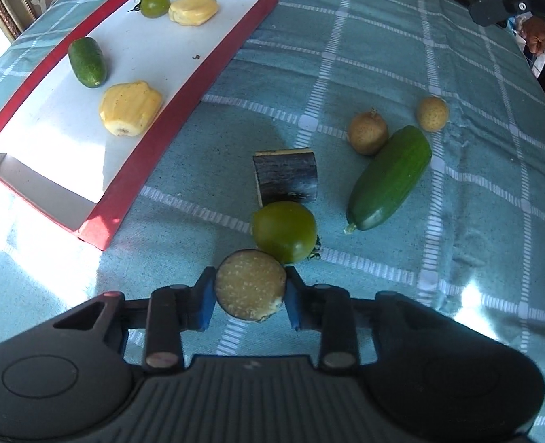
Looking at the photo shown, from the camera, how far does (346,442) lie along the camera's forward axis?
0.041 metres

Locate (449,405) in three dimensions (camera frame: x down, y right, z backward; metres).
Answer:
(0.037, 0.036, -0.044)

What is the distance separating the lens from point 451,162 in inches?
8.13

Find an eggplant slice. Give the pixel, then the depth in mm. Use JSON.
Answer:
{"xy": [249, 290], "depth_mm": 134}

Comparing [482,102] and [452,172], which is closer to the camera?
[452,172]

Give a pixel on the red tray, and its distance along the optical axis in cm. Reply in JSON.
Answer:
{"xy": [196, 77], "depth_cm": 19.4}

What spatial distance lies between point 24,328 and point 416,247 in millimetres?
278

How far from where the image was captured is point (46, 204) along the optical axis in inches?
7.22

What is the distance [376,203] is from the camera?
0.552 feet

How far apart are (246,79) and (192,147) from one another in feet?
0.253

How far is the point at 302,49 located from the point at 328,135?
10.5cm

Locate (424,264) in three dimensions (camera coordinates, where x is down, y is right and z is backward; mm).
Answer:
(29, 98, -176)

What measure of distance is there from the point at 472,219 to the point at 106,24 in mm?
417

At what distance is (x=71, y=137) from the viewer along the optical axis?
208 millimetres

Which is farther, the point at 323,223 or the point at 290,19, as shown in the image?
the point at 290,19

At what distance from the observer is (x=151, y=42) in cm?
25.1

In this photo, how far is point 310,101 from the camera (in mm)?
222

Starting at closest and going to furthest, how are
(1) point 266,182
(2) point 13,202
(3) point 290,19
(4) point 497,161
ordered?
1. (1) point 266,182
2. (2) point 13,202
3. (4) point 497,161
4. (3) point 290,19

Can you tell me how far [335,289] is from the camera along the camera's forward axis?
102 mm
